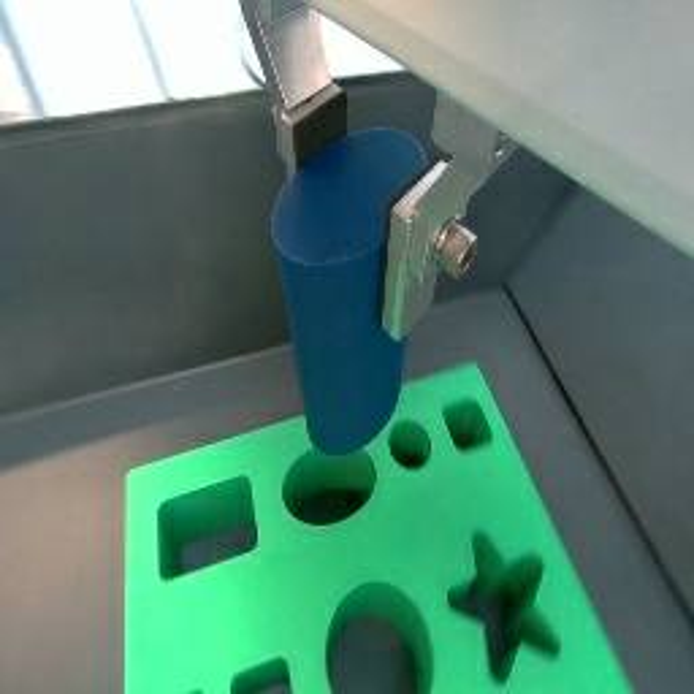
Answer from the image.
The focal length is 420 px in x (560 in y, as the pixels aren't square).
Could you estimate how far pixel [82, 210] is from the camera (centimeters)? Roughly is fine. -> approximately 27cm
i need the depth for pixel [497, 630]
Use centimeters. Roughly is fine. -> approximately 25cm
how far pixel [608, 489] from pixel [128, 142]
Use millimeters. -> approximately 373mm
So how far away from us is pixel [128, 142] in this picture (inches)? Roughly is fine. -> approximately 10in
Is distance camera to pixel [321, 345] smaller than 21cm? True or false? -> true
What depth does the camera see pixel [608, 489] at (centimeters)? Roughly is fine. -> approximately 30cm
